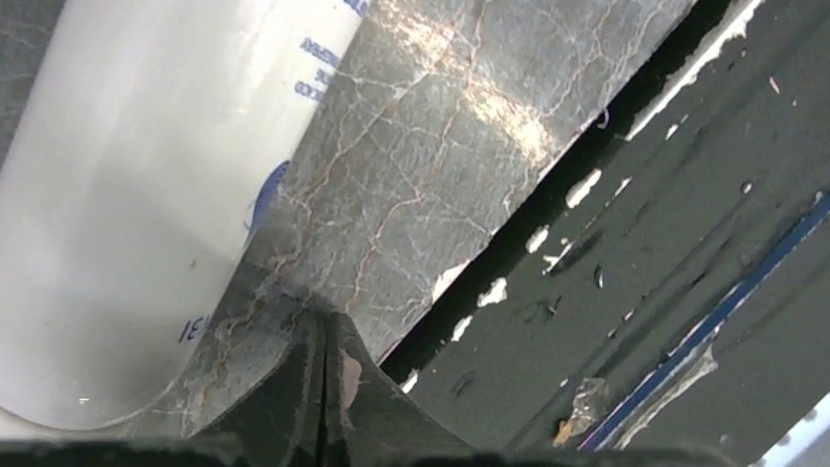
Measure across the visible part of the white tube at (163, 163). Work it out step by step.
Actual span ≈ 4.1 cm
Opposite edges: (28, 97), (262, 212)
Span in pixels = √((262 − 28)² + (212 − 97)²) = 261 px
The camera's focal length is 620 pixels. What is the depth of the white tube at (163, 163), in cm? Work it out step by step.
Distance from the camera = focal length × actual span / span in pixels = 620 × 4.1 / 261 = 9.7 cm
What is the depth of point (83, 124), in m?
0.091
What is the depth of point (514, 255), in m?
0.155
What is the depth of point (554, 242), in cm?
15.5
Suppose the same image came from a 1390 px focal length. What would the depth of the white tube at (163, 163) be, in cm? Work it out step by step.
Distance from the camera = focal length × actual span / span in pixels = 1390 × 4.1 / 261 = 21.8 cm
